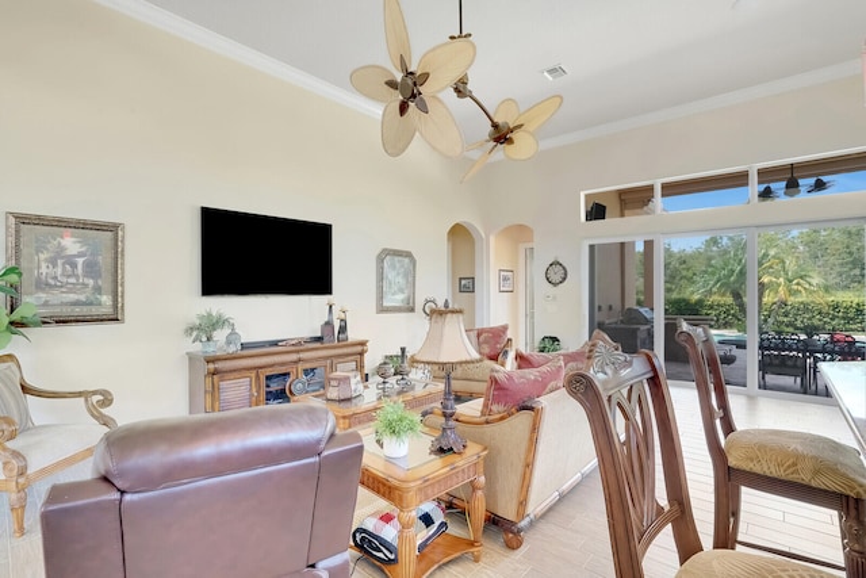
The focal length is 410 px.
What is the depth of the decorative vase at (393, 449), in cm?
204.1
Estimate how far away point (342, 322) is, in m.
5.04
